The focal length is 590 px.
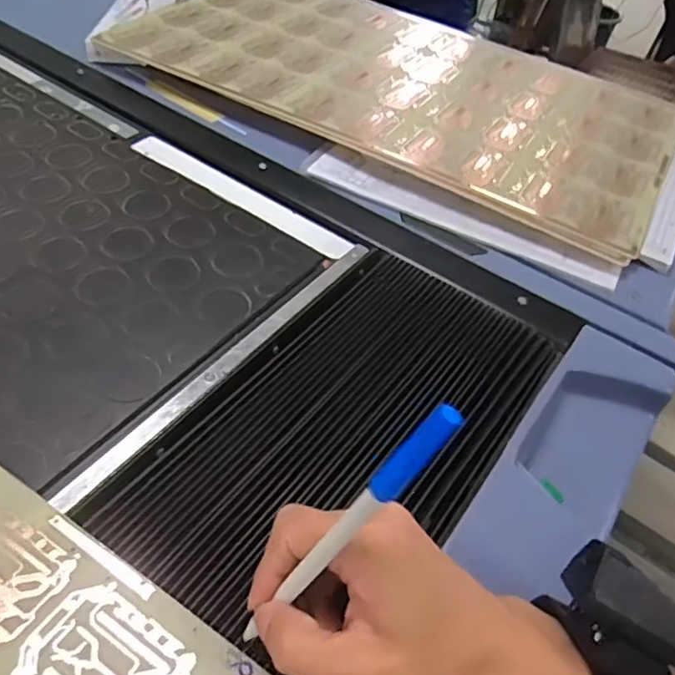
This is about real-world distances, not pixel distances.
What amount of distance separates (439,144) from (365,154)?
79mm

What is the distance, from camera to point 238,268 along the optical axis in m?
0.476

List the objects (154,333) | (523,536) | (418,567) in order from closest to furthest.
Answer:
(418,567) → (523,536) → (154,333)

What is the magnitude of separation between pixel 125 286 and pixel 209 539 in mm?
211

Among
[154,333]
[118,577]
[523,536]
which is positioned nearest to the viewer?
[118,577]

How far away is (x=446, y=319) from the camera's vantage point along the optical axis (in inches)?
17.86

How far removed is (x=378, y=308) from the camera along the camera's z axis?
47.0 cm

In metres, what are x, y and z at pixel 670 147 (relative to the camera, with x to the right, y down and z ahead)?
(0.356, -0.204, 0.620)

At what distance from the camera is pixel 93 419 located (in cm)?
37.8

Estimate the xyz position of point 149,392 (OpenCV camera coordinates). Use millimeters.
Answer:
(-125, 36, 394)

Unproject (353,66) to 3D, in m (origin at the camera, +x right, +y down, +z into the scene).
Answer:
(0.019, -0.311, 0.664)

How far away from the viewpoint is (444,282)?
1.576ft

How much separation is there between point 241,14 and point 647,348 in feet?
2.031

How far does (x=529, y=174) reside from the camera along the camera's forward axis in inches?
22.22

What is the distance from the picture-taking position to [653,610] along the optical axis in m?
0.256

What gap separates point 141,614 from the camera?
30.1 centimetres

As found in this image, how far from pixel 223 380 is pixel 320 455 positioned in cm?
8.5

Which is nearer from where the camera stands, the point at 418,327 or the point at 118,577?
the point at 118,577

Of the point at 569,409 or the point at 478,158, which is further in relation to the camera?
the point at 478,158

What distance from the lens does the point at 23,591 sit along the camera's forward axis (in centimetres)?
30.0

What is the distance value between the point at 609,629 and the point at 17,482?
319 mm

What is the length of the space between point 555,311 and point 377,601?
0.996 feet

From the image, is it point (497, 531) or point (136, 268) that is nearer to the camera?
point (497, 531)
